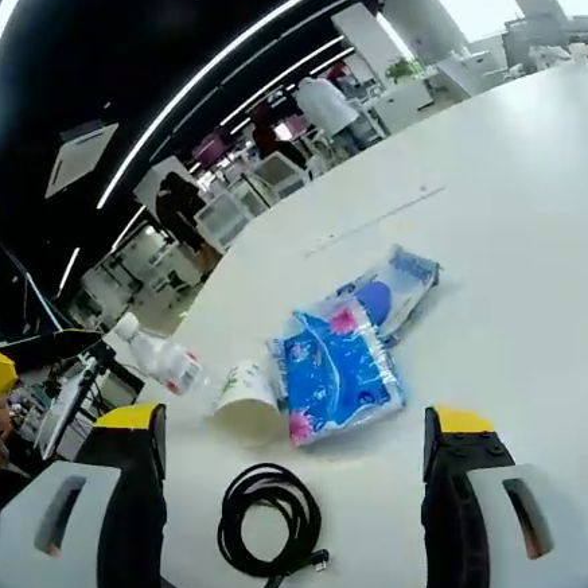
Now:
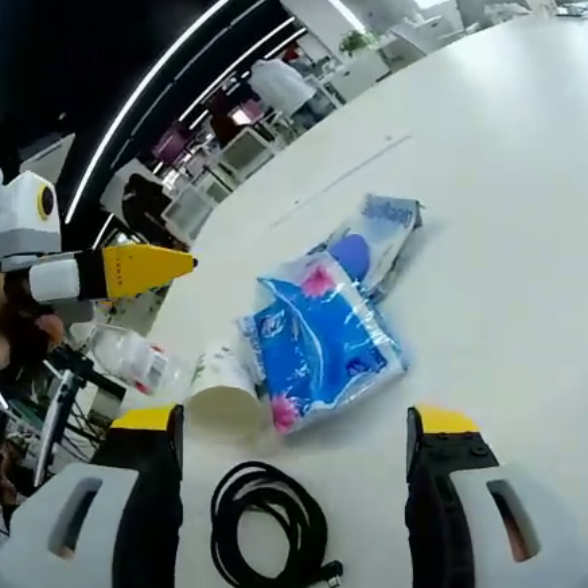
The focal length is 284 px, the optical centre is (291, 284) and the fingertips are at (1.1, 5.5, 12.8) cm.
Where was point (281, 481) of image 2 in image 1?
[290, 481]
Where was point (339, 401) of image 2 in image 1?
[348, 424]
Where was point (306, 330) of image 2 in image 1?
[328, 361]
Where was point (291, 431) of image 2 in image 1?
[304, 442]
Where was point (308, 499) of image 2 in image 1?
[310, 498]
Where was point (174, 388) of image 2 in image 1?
[203, 393]
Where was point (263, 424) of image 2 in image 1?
[281, 434]
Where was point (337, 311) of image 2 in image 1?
[356, 350]
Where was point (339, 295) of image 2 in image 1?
[360, 337]
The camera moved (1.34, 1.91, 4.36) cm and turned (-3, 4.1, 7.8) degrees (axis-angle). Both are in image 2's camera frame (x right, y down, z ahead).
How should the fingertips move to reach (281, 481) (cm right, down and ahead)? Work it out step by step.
Same point in image 1: (290, 481)
Lens distortion: too large to triangulate
Depth by eye ≈ 16.5 cm
Right of the camera ≈ -0.7 cm
Down from the camera ≈ 13.8 cm
From the fingertips = (right, down, depth) - fingertips = (-0.7, 13.8, 16.5) - (1.1, 5.5, 12.8) = (-1.8, 8.3, 3.7) cm
Between the fingers? no
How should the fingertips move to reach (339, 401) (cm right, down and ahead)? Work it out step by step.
Same point in image 1: (348, 424)
Lens distortion: too large to triangulate
Depth by eye ≈ 15.7 cm
Right of the camera ≈ 2.8 cm
Down from the camera ≈ 7.0 cm
From the fingertips = (right, down, depth) - fingertips = (2.8, 7.0, 15.7) - (1.1, 5.5, 12.8) = (1.7, 1.5, 2.9) cm
Between the fingers? no
